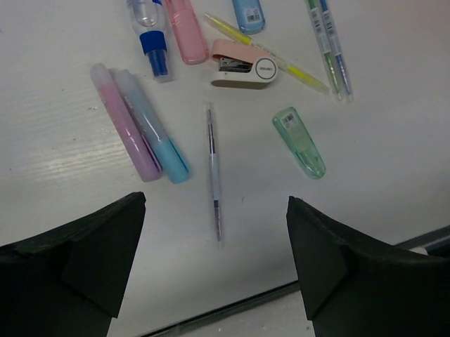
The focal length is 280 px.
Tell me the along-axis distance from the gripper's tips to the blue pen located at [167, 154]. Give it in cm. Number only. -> 9.7
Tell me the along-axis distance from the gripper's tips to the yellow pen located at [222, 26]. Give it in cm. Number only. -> 20.8
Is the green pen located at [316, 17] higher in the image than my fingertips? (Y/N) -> Y
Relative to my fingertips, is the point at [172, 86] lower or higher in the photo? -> higher
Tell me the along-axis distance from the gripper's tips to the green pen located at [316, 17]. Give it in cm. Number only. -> 23.6
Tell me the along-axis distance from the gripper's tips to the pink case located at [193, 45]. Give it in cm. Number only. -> 18.0
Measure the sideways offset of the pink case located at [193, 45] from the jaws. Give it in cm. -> left 2.6
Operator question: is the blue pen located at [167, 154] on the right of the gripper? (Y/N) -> N
